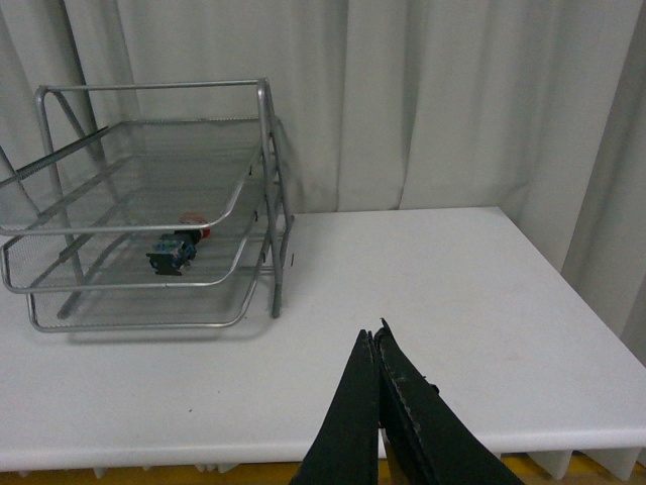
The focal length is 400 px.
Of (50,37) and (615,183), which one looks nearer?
(50,37)

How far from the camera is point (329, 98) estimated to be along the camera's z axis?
2.112 ft

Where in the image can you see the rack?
[151, 202]

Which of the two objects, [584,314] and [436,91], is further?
[436,91]

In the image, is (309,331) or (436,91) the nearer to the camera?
(309,331)

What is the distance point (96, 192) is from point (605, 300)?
0.864m

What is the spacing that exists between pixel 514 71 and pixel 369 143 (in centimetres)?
24.5

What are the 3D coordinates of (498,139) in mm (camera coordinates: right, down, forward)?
(296, -182, 678)

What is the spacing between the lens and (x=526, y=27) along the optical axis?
0.581 meters

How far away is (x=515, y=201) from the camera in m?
0.755

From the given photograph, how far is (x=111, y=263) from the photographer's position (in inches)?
24.91

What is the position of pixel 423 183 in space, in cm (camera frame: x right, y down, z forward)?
(17.9, -11.4, 71.8)

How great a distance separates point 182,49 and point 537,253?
0.621 metres

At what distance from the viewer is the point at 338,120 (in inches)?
25.92

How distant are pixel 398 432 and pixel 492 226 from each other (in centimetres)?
68.4

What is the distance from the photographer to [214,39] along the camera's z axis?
582 mm

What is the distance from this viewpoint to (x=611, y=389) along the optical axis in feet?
1.329

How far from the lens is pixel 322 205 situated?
0.742 metres
